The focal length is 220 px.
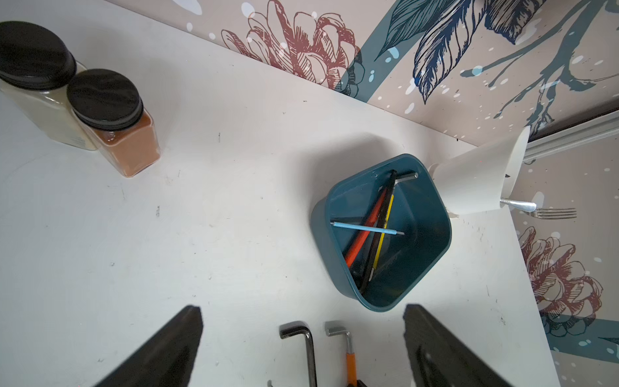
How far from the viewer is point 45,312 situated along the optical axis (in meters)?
0.188

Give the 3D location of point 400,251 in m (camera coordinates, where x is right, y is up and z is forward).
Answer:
(0.163, -0.096, 0.406)

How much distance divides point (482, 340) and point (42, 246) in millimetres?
687

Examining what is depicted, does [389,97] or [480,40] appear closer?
[480,40]

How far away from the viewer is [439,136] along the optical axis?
1.946ft

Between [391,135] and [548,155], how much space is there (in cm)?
55.0

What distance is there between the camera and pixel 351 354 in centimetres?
30.9

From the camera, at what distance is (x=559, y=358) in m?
0.611

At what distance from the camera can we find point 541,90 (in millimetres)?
521

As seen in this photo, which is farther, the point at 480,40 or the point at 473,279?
the point at 473,279

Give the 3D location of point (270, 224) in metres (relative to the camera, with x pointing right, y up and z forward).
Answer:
(-0.055, -0.040, 0.306)

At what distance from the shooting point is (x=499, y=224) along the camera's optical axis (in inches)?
24.51

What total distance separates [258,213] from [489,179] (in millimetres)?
382

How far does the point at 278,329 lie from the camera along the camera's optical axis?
0.911 feet

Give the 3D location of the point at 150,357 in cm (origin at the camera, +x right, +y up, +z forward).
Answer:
(-4.7, -4.6, 6.6)

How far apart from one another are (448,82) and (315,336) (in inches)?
20.63

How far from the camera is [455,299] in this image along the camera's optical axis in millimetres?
454

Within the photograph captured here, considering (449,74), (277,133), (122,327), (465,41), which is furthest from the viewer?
(449,74)

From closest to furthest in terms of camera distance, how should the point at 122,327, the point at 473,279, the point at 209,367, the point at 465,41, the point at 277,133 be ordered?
1. the point at 122,327
2. the point at 209,367
3. the point at 277,133
4. the point at 465,41
5. the point at 473,279

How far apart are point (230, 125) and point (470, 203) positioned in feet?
1.461

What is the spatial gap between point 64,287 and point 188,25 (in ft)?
1.095

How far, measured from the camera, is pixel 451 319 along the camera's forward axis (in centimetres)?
43.3

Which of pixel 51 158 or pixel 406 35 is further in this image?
pixel 406 35
